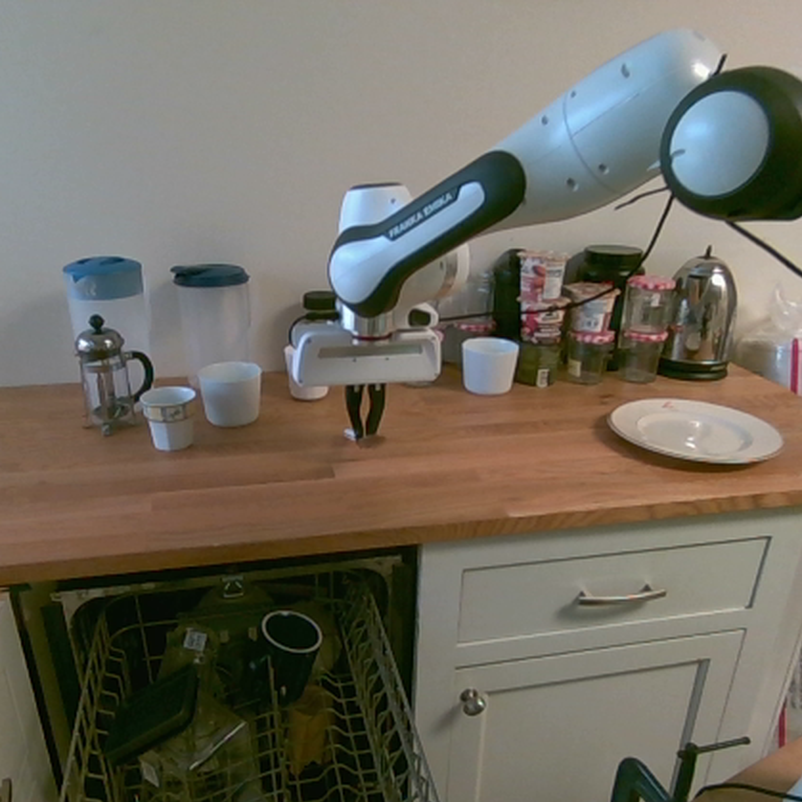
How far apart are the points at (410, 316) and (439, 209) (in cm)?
24.5
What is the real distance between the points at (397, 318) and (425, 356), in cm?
8.1
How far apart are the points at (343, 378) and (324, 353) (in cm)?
4.3
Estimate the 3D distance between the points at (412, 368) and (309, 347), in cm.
14.6
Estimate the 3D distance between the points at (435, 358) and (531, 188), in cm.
35.0
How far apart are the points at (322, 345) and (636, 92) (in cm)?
48.2
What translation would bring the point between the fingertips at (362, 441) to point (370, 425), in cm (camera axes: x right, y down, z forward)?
1.0, -2.1, -2.1
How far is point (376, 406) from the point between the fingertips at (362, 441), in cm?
6.0
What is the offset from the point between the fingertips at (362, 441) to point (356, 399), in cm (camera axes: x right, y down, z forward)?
-0.9, -5.6, -4.4
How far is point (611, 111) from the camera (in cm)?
64.5
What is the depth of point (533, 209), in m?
0.72
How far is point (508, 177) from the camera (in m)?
0.71
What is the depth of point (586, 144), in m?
0.67
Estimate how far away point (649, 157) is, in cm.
65.5
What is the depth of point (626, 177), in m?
0.68
